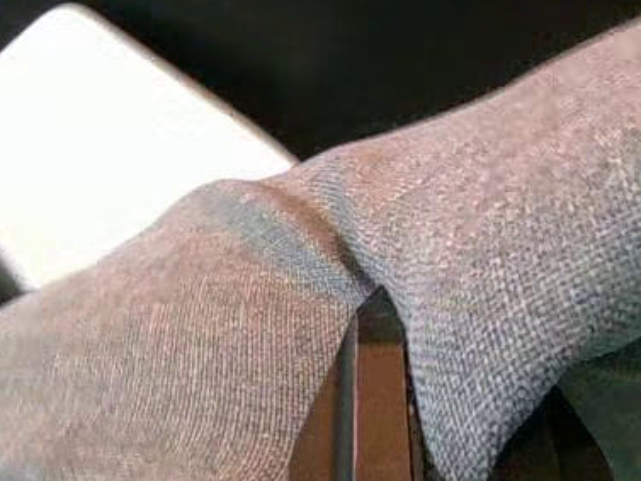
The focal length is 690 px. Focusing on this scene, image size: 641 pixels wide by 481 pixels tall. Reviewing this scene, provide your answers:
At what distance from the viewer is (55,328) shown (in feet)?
0.452

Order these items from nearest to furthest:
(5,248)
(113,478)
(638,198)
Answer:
1. (638,198)
2. (113,478)
3. (5,248)

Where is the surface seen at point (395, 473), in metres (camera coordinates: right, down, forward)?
(0.008, 0.024, 0.071)

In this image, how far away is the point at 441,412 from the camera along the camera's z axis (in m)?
0.074

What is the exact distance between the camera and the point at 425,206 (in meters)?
0.092

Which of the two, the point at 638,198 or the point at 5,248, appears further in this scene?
the point at 5,248

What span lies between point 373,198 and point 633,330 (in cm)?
4.9

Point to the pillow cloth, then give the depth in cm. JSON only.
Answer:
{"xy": [589, 206], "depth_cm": 6.9}

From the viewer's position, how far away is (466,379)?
0.238 ft

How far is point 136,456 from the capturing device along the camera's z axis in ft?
0.362

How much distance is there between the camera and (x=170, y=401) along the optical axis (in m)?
0.114

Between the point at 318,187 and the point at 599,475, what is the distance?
0.071 metres

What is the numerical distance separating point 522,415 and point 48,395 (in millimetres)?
89

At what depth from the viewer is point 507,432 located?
0.072 meters

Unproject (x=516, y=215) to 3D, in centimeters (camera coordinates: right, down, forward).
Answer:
(2.1, -0.3, 7.4)

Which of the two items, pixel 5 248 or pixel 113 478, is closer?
pixel 113 478

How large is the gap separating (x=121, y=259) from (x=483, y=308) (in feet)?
0.321

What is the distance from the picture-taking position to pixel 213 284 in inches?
4.94
